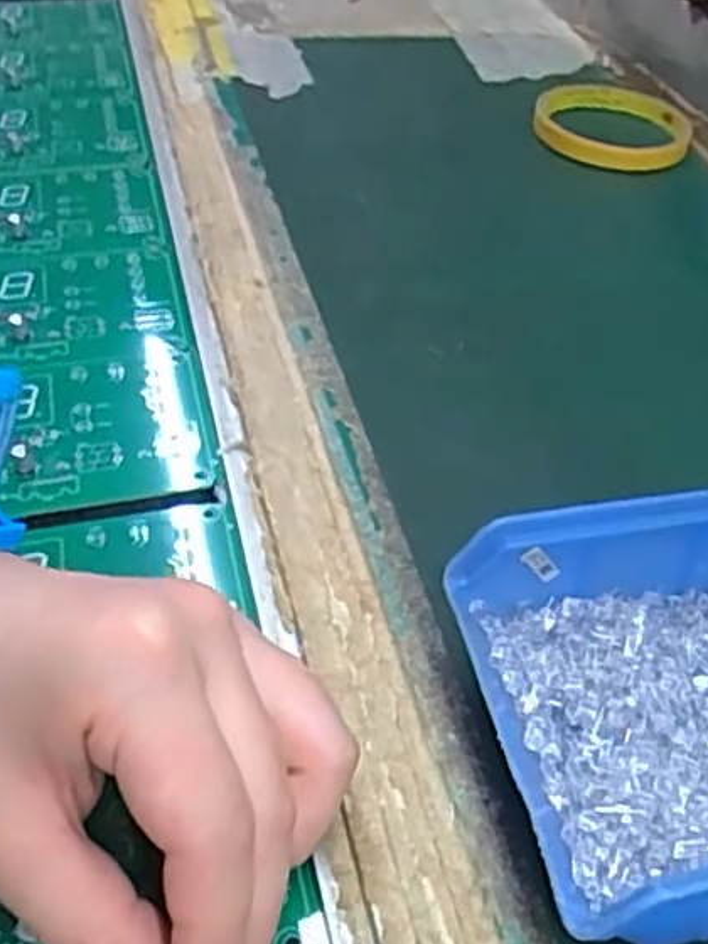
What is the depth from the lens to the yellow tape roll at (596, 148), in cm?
53.7
